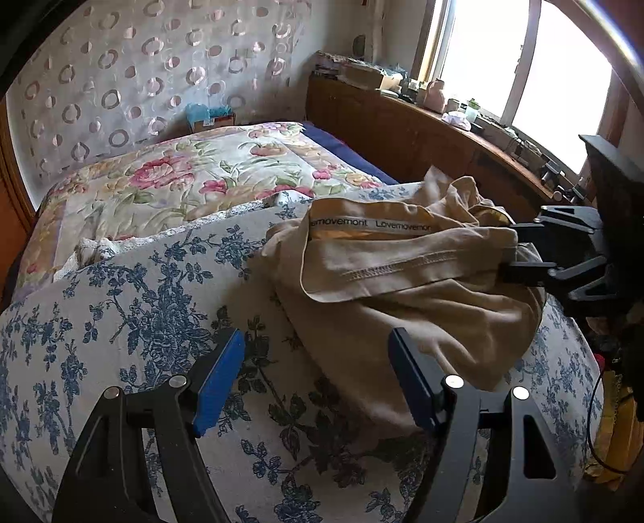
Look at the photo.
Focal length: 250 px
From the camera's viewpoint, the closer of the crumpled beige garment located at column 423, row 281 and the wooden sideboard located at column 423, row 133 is the crumpled beige garment.
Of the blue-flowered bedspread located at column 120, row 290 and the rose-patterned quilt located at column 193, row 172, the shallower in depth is the blue-flowered bedspread.
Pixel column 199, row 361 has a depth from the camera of 81 mm.
